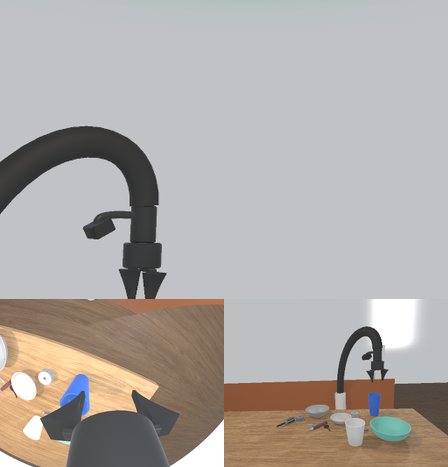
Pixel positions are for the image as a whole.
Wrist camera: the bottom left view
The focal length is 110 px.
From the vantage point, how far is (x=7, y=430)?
421 millimetres

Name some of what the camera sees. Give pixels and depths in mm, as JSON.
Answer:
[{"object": "bolt", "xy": [45, 413], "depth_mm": 361}, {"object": "marker", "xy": [6, 385], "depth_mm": 281}, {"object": "cup", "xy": [76, 389], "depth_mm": 226}, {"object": "bowl", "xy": [23, 386], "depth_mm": 304}, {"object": "gear", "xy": [47, 375], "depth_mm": 281}]

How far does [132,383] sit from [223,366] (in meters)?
2.16

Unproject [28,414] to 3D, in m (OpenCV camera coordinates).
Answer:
(-0.347, 0.131, 0.370)

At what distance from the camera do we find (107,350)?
3.450ft

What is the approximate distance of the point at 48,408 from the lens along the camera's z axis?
36.3 centimetres

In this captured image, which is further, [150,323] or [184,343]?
[184,343]

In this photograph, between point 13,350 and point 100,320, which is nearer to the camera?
point 13,350

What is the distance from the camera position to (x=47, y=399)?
1.129 feet

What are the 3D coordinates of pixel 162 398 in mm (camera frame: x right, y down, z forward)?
(680, 206, 1418)

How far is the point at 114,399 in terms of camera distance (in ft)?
1.21

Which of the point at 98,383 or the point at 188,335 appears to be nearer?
the point at 98,383

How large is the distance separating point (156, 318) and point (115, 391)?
982 mm

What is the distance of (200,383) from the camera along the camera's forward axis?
138.5 centimetres

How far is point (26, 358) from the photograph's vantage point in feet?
0.87

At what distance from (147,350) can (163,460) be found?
1159mm

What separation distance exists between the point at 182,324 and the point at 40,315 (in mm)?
1460

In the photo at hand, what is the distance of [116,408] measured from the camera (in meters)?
0.39
